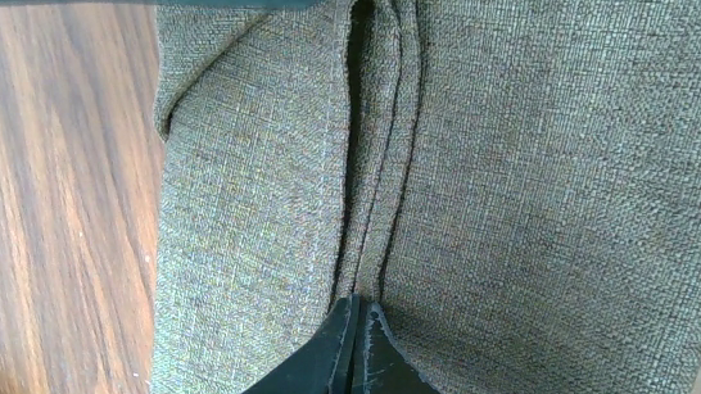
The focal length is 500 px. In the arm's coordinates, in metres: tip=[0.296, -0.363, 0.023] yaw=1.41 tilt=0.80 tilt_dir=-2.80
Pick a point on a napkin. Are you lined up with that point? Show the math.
Napkin: at (547, 149)
Going straight down, the gripper lands at: (362, 311)
Offset right in the picture ≈ 0.051 m
Offset up in the picture ≈ 0.049 m
Picture right, in the arm's axes = (cos(yaw), sin(yaw)) = (cos(1.41), sin(1.41)) = (0.160, 0.987)
Picture up, in the arm's axes = (-sin(yaw), cos(yaw)) = (-0.987, 0.160)
Move = offset right × picture right + offset up × picture up = 0.051 × (0.160, 0.987) + 0.049 × (-0.987, 0.160) = (-0.040, 0.058) m
Target = tip + move = (0.296, -0.363) + (-0.040, 0.058) = (0.256, -0.305) m
Distance to move = √((-0.040)² + 0.058²) = 0.070 m
Lined up (within 0.02 m)? 0.070 ≥ 0.02, so no
